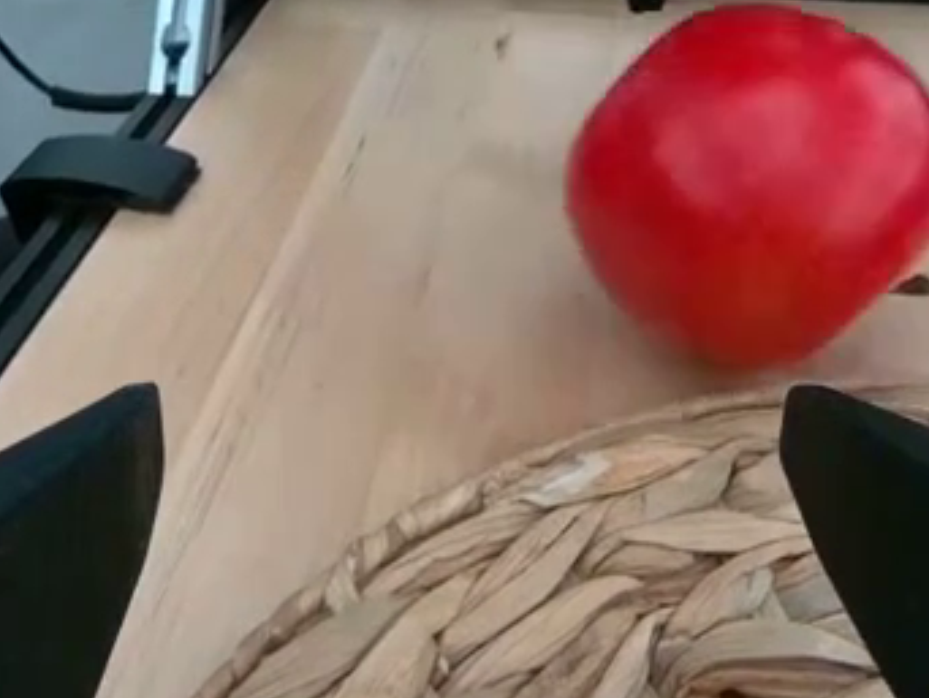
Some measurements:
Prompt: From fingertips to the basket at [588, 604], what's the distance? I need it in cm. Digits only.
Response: 7.2

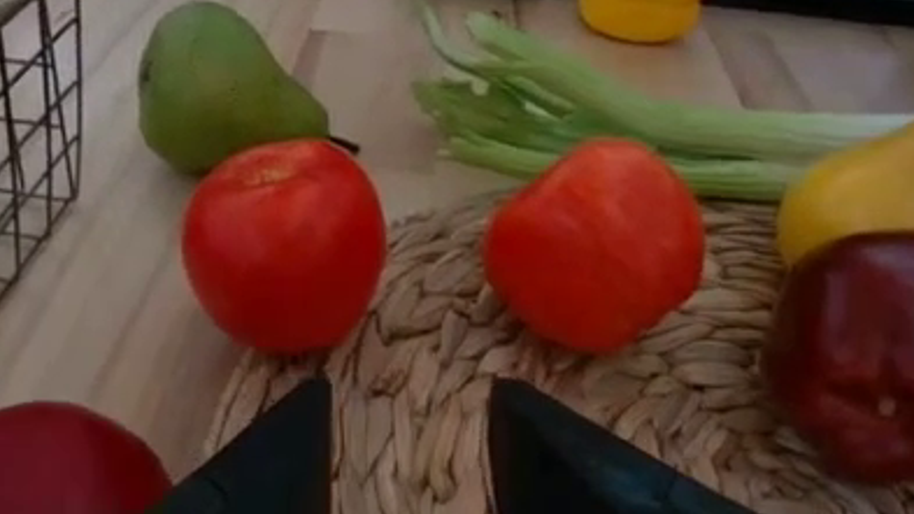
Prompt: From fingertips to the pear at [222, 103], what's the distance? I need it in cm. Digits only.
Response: 26.1

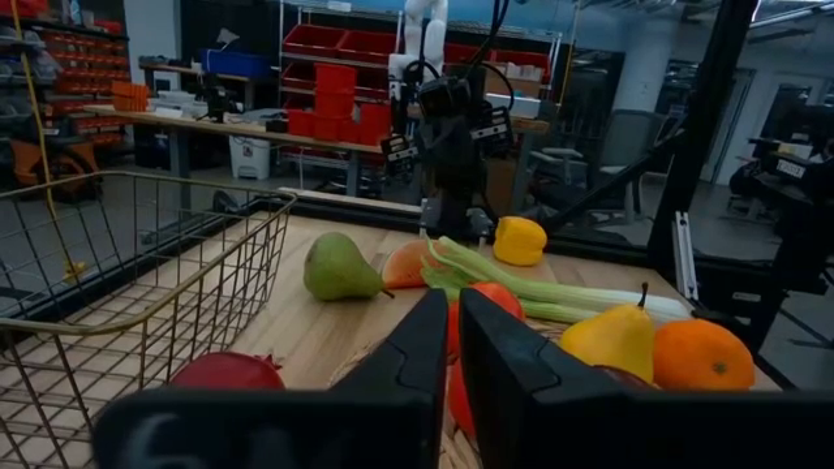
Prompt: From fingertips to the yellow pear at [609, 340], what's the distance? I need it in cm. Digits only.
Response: 26.9

